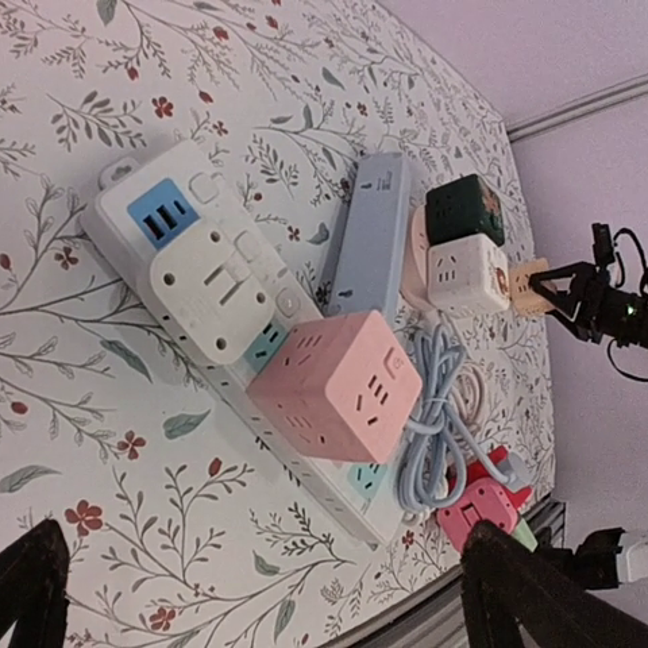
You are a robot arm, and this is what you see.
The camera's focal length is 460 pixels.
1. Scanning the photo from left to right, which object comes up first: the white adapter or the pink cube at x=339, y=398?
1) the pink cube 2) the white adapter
2)
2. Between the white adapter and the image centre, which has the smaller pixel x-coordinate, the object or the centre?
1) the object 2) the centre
1)
